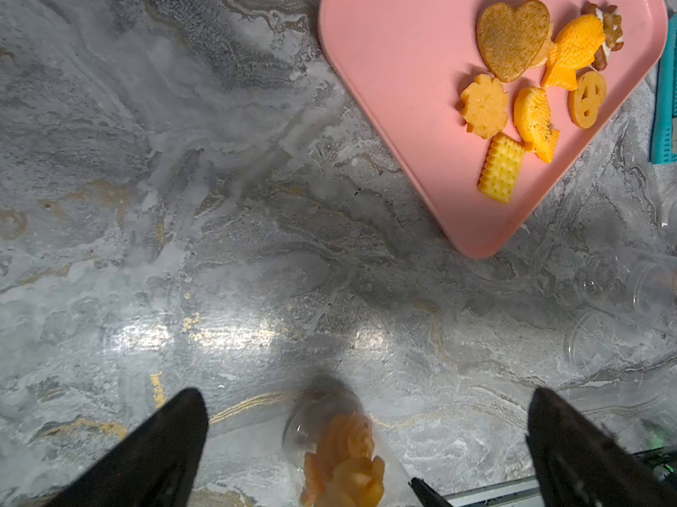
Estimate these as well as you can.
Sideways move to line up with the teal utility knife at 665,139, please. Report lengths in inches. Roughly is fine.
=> 12 inches right
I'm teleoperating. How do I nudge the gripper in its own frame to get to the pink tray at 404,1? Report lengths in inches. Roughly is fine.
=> 1 inch right, 4 inches up, 8 inches forward
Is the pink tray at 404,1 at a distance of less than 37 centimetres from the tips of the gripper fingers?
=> yes
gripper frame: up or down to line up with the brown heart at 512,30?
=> up
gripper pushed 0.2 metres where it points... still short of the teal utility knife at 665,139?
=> yes
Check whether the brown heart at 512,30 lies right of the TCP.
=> yes
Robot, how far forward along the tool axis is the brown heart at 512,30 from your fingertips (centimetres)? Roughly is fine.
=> 21 centimetres
